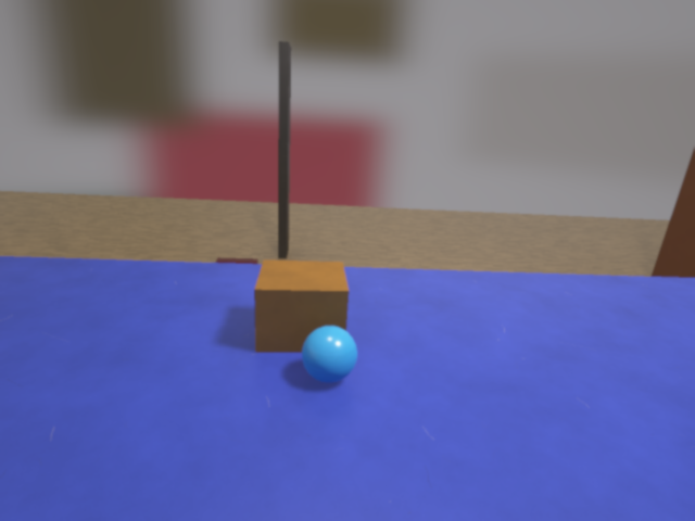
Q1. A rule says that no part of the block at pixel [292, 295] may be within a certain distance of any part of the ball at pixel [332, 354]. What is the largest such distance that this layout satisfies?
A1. Roughly 0.5 inches.

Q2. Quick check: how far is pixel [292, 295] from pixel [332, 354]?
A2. Roughly 2.6 inches.

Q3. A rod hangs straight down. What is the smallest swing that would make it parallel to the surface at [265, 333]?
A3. Roughly 0 degrees.

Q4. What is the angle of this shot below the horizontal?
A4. Roughly 20 degrees.

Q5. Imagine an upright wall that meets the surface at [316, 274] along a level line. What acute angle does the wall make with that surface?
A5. Roughly 90 degrees.

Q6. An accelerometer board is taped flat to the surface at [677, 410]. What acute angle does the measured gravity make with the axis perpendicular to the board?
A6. Roughly 0 degrees.

